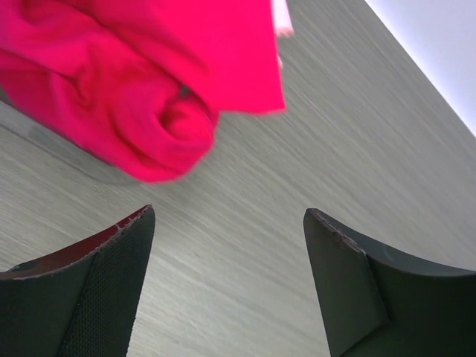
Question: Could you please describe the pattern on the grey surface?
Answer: The grey surface has a streaky, wood-grain-like pattern.

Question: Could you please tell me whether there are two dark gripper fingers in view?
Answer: Yes, there are two.

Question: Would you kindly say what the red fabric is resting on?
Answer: The red fabric is resting on a grey, flat surface.

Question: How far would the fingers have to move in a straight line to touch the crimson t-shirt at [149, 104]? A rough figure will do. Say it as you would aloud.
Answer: eleven centimetres

